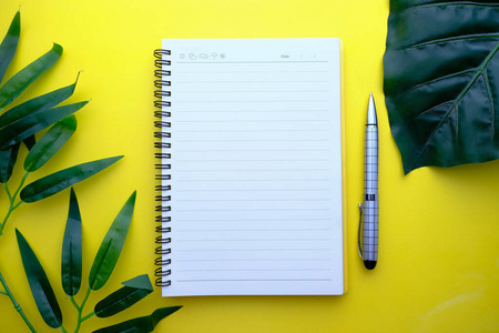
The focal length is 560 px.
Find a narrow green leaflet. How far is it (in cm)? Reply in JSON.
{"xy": [72, 249], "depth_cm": 44.0}
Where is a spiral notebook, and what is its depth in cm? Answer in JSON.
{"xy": [251, 168], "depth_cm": 45.0}
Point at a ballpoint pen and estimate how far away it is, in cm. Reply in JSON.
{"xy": [369, 191], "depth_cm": 44.6}
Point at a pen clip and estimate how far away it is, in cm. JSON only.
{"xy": [358, 233], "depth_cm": 45.2}
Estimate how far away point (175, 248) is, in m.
0.447
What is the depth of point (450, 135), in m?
0.438
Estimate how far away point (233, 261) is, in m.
0.447
